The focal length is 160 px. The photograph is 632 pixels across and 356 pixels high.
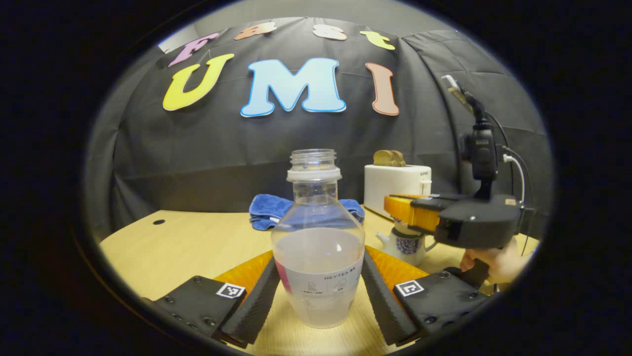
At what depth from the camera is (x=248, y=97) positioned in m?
0.448

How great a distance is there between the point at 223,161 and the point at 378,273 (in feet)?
1.793

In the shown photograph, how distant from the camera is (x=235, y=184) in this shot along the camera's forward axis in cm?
48.9

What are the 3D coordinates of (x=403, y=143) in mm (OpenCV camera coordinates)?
(350, -174, 550)

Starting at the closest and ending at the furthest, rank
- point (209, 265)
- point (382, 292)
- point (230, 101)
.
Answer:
point (382, 292)
point (209, 265)
point (230, 101)

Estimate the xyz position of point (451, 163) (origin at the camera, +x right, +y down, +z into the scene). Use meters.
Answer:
(0.645, -0.094, 0.542)

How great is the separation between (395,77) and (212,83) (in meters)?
0.795

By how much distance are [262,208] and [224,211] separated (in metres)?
0.170

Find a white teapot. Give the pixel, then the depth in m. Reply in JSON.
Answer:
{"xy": [407, 247], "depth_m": 0.205}

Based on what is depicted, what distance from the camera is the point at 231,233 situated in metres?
0.370

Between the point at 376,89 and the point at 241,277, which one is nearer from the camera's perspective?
the point at 241,277

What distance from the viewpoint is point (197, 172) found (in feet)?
1.510

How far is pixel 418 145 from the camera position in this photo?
0.561m

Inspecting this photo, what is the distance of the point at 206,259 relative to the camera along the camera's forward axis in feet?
0.781

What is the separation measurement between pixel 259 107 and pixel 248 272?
1.759 feet

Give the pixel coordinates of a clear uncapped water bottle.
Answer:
[318,257]

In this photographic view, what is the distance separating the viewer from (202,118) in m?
0.432

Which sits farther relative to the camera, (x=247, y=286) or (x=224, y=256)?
(x=224, y=256)

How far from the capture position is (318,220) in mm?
97
